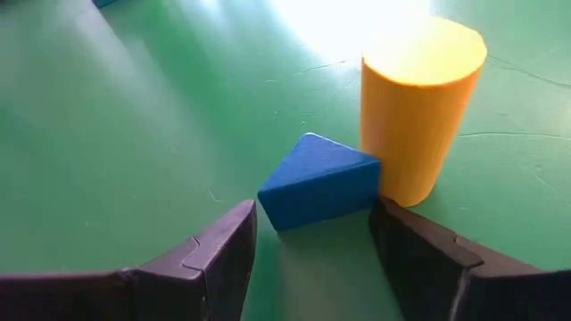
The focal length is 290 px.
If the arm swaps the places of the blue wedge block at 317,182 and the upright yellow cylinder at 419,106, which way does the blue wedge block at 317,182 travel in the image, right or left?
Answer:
right
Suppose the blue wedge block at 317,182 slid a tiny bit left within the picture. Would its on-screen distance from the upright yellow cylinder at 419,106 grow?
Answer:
yes
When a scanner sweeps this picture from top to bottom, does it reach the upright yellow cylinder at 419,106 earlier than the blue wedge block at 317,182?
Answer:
yes
